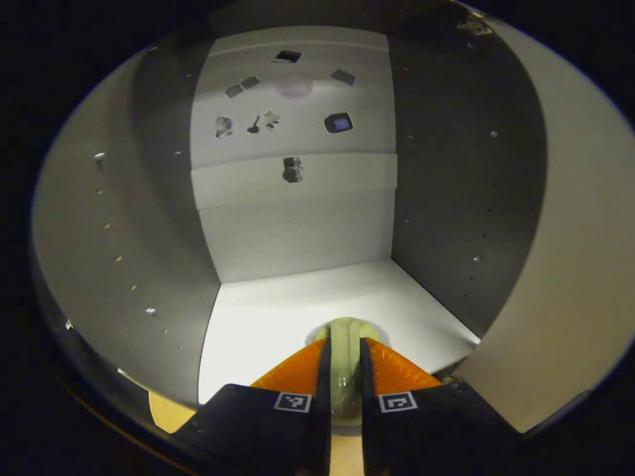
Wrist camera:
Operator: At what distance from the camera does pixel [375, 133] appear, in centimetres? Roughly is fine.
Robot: Estimated at 34 centimetres.
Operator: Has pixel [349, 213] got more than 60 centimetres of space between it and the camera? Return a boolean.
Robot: False
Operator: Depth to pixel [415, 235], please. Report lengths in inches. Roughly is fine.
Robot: Roughly 13 inches.
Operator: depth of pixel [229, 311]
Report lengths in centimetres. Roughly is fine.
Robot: Its depth is about 31 centimetres.
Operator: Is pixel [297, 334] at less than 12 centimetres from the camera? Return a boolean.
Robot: False
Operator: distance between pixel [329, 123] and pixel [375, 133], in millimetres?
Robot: 88 millimetres or so.
